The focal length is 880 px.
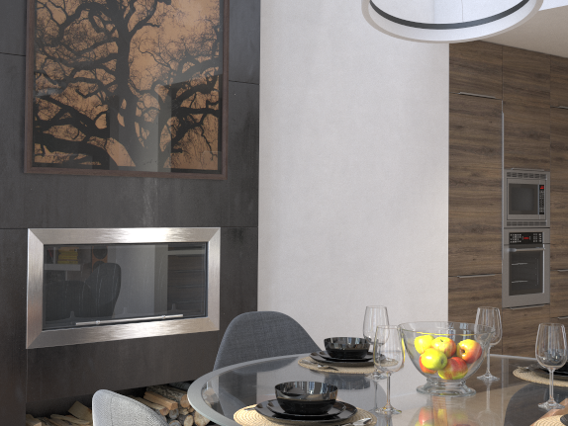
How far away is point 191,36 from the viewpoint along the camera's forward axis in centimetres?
420

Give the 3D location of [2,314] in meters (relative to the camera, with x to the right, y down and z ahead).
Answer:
(-1.17, 0.42, 3.63)

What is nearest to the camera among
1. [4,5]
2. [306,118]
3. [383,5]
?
[4,5]

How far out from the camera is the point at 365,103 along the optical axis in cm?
546

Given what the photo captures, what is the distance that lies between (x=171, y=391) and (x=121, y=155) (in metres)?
1.20

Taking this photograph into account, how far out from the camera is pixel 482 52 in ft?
20.4

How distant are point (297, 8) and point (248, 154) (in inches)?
44.2

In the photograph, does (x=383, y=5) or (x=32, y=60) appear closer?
(x=32, y=60)

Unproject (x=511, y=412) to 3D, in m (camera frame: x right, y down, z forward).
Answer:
(0.59, 0.52, 2.33)

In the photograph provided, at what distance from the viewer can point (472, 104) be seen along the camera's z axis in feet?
20.2

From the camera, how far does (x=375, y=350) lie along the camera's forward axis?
2.30 metres

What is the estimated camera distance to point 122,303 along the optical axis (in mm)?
4009

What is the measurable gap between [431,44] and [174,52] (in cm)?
231

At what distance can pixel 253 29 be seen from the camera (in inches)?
176

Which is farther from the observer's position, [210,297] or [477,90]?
[477,90]

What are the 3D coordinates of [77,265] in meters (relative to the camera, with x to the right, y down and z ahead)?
(-0.91, 0.23, 3.86)

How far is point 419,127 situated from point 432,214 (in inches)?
23.2

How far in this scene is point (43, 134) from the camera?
3.71m

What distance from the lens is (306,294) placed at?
5.15m

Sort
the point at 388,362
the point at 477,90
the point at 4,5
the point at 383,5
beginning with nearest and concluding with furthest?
the point at 388,362
the point at 4,5
the point at 383,5
the point at 477,90

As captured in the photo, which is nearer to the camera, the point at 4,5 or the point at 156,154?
the point at 4,5

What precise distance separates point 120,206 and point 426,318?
2617 mm

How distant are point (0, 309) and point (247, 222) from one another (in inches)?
53.1
